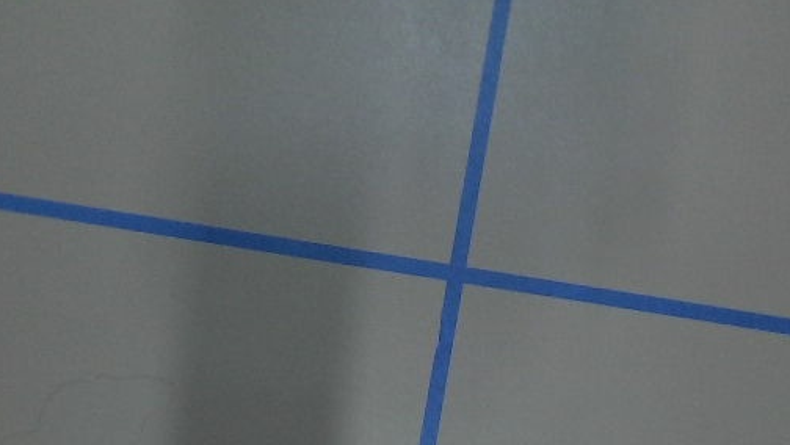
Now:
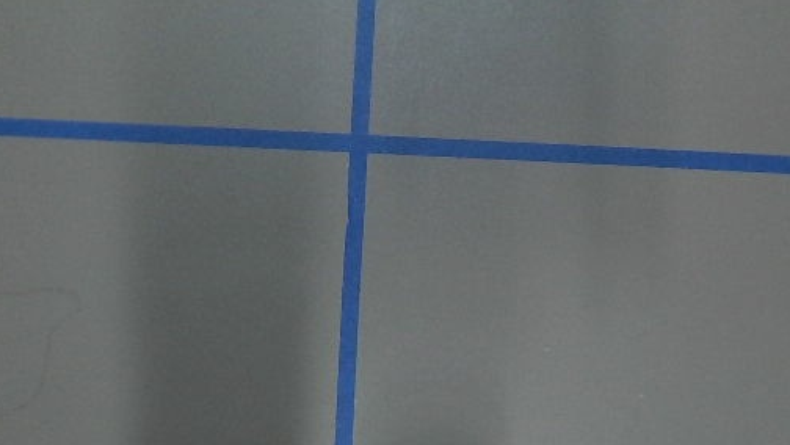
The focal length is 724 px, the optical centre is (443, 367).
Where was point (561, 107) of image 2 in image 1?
[648, 261]
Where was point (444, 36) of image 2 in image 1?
[546, 184]
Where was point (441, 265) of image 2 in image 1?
[520, 395]
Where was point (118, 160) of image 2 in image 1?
[228, 264]
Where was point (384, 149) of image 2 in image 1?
[479, 281]
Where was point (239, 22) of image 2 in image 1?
[357, 149]
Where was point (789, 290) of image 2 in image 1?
out of view
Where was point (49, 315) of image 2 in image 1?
[145, 402]
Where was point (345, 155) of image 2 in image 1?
[442, 283]
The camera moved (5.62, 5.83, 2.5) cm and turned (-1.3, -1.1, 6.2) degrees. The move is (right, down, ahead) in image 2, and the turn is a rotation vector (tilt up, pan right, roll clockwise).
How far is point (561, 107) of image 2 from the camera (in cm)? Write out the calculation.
Match in image 1: (648, 261)
Lens distortion: small
Corrected for the turn = (648, 261) rotated by (1.3, 1.1, -6.2) degrees = (650, 221)
Parallax in y = 221 - 107 = 114 px
Pixels from centre = 221 - 367 = -146 px
Depth = (focal length × move down - pixels from centre × move ahead) / parallax = (724 × 5.83 - (-146) × 2.5) / 114 = (4220.92 - (-365)) / 114 = 4585.92 / 114 = 40.2 cm
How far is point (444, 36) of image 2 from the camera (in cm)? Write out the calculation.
Match in image 1: (546, 184)
Lens distortion: small
Corrected for the turn = (546, 184) rotated by (1.3, 1.1, -6.2) degrees = (539, 155)
Parallax in y = 155 - 36 = 119 px
Pixels from centre = 155 - 367 = -212 px
Depth = (focal length × move down - pixels from centre × move ahead) / parallax = (724 × 5.83 - (-212) × 2.5) / 119 = (4220.92 - (-530)) / 119 = 4750.92 / 119 = 39.9 cm
